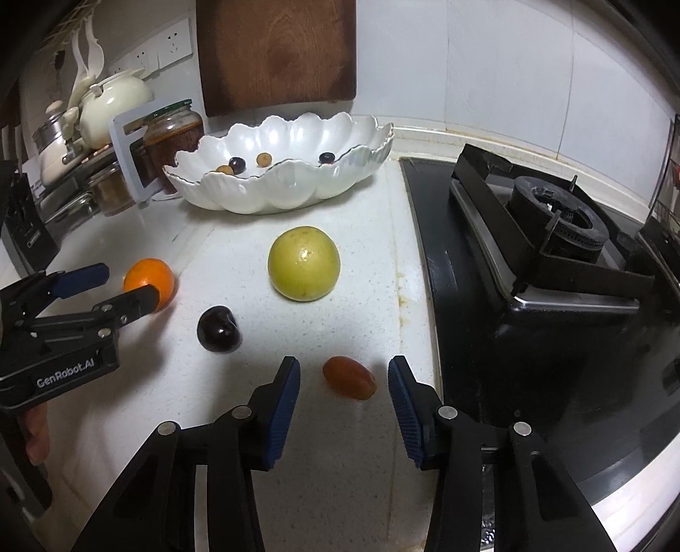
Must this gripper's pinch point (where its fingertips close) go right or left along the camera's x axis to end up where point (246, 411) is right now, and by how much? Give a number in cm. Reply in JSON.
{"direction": "left", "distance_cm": 3.2}

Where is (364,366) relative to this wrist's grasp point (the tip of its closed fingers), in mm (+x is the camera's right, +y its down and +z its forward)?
(10, 5, 14)

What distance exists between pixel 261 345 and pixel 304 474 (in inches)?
3.18

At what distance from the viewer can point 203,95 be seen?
12.23 inches

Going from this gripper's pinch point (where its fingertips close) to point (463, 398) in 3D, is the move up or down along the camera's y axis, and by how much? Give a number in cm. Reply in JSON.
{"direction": "down", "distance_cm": 1.9}

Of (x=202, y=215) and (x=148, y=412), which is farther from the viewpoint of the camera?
(x=202, y=215)

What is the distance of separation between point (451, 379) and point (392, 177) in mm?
272

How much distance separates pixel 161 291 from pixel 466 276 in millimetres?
231

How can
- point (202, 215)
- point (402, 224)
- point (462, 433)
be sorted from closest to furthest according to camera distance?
point (462, 433)
point (402, 224)
point (202, 215)

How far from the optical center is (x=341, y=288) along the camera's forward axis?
0.184m

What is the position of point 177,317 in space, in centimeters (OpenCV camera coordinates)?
(-12.7, 1.9, 17.0)

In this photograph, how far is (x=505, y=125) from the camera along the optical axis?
0.331 m

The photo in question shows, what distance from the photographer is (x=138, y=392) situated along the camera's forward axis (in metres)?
0.126

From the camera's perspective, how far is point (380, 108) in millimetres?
354

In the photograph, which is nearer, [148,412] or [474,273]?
[148,412]

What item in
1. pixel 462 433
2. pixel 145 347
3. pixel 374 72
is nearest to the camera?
pixel 462 433

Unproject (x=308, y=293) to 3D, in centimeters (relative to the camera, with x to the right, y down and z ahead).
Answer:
(-2.2, 0.1, 16.1)

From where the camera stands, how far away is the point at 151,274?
158 millimetres

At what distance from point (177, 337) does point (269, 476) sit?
115 mm

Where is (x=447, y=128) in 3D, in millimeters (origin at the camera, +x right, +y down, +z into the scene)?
(179, -282, 363)

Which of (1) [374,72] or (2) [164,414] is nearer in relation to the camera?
(2) [164,414]

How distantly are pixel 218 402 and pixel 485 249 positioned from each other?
0.221m

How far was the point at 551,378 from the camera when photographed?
0.119 m

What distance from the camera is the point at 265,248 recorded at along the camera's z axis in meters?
0.219

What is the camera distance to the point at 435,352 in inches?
5.76

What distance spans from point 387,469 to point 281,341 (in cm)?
9.6

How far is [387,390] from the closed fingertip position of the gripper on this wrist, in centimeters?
2.8
